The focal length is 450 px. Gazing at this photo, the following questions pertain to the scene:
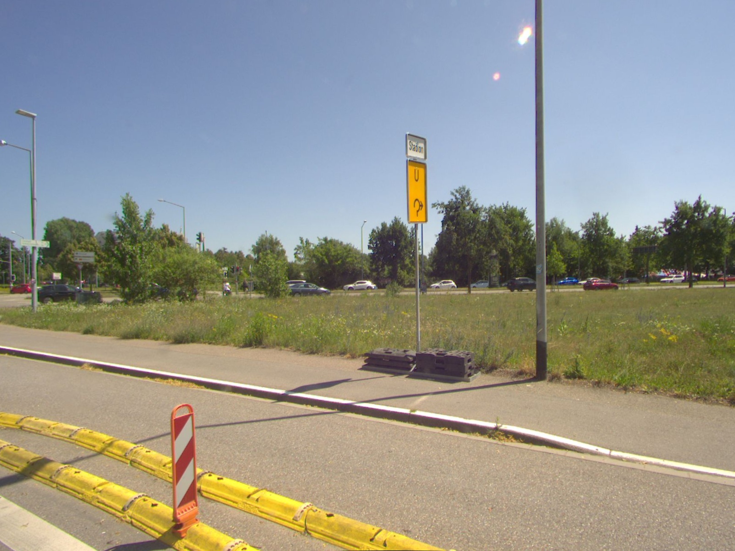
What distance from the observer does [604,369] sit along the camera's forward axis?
623 centimetres

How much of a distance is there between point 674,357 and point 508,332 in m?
5.14

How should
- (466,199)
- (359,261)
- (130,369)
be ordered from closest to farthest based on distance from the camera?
(130,369) → (466,199) → (359,261)

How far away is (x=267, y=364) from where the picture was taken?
8005 mm

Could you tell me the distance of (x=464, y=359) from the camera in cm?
635

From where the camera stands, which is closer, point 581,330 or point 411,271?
point 581,330

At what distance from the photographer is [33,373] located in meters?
8.33

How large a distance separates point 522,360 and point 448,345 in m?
1.23

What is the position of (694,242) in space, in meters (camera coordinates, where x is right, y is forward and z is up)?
(39.03, 52.00, 3.82)

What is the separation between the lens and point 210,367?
7924mm

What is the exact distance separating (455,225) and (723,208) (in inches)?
1278

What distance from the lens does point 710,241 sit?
49563 mm

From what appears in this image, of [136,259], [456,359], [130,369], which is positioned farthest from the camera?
[136,259]

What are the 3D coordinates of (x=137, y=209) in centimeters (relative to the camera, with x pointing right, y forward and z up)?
(-1234, 2493, 341)

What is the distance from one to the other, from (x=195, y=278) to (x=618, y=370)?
25.3 meters

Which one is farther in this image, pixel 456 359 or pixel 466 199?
pixel 466 199

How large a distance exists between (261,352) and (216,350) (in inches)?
41.9

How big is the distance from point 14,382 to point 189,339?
3711 millimetres

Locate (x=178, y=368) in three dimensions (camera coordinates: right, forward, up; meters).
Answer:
(-3.26, 7.92, -1.54)

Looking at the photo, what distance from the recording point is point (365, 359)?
8089 millimetres

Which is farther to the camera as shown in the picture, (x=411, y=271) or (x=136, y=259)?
(x=411, y=271)

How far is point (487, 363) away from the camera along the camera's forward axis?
22.9ft

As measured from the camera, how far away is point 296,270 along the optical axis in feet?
243
